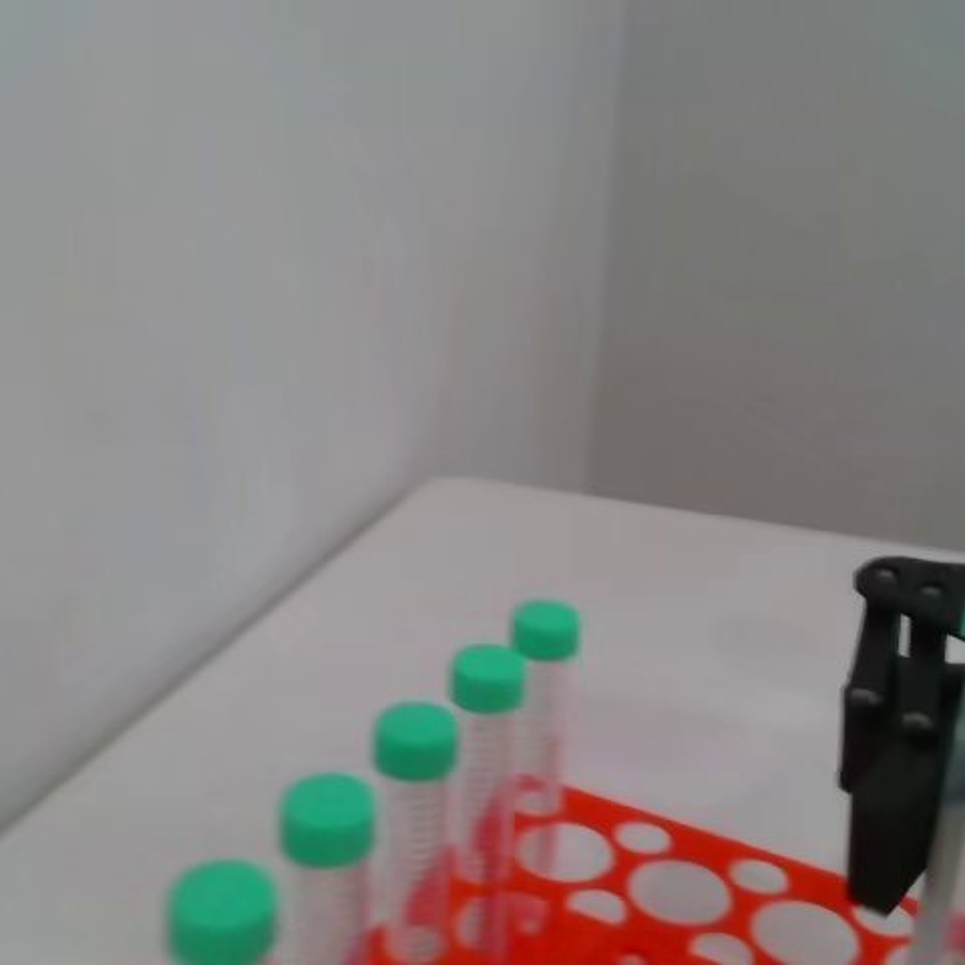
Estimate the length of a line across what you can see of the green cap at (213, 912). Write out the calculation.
Physical size ≈ 1.9 cm
Edges: (167, 912), (274, 912)
Size in pixels = 274 - 167 = 107 px
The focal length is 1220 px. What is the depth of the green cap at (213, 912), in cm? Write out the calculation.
Distance = focal length * physical size / size in pixels = 1220 * 1.9 / 107 = 21.7 cm
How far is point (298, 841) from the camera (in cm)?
26.0
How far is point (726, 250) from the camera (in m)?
1.096
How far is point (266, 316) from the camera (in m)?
0.567
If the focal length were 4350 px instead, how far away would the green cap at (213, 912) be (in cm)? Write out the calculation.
Distance = focal length * physical size / size in pixels = 4350 * 1.9 / 107 = 77.2 cm
